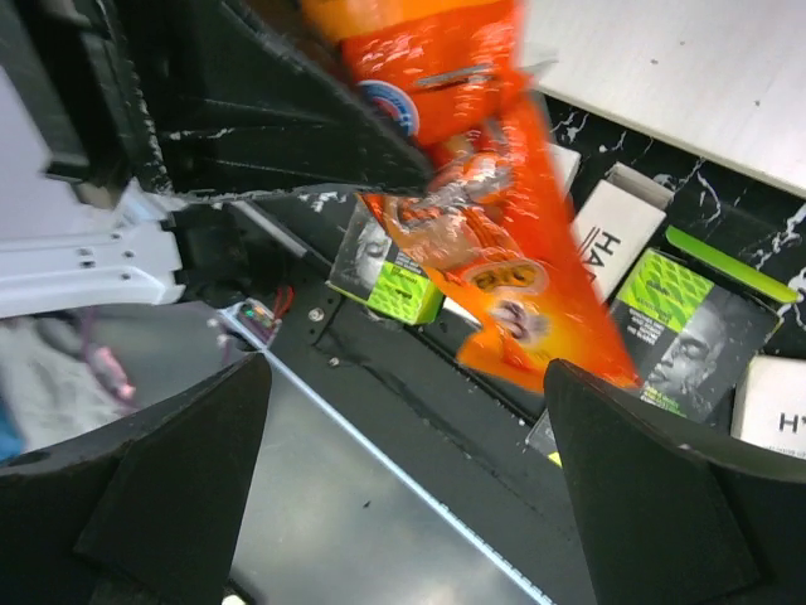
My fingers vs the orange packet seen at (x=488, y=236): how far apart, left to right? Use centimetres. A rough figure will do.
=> right by 3 cm
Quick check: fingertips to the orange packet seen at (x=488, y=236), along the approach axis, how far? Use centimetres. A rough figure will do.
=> around 4 cm
